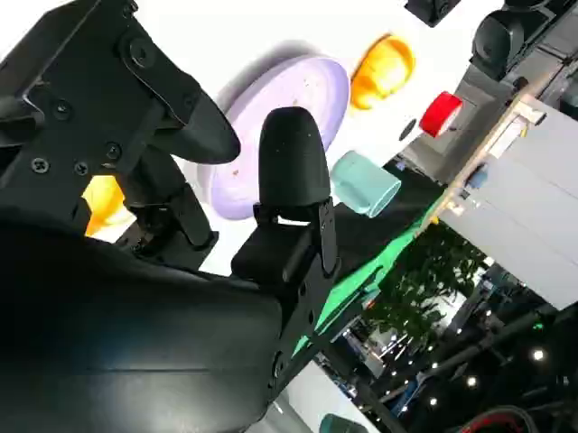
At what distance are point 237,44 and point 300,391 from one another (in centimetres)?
221.0

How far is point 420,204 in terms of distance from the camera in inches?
47.06

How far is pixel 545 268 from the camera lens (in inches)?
86.02

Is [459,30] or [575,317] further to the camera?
[575,317]

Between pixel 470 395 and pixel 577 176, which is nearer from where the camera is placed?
pixel 577 176

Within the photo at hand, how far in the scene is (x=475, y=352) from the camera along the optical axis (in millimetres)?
3947

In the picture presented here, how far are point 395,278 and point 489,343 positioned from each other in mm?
1230

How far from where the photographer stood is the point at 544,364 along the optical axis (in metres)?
3.610

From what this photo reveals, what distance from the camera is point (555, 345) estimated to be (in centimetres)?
355.7

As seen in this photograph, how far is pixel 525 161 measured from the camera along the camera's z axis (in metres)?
2.006

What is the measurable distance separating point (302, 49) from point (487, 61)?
0.163 m

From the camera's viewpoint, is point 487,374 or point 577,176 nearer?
point 577,176

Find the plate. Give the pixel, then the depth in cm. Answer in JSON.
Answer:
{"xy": [298, 90], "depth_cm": 35.3}

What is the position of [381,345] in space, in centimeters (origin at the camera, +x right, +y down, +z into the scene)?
(110.5, 151.1, 422.6)

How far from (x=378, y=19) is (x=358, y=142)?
228 millimetres

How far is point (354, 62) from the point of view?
39.9 centimetres

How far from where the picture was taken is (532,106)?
5.956 ft

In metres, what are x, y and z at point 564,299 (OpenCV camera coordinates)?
(1.719, 0.501, 2.191)
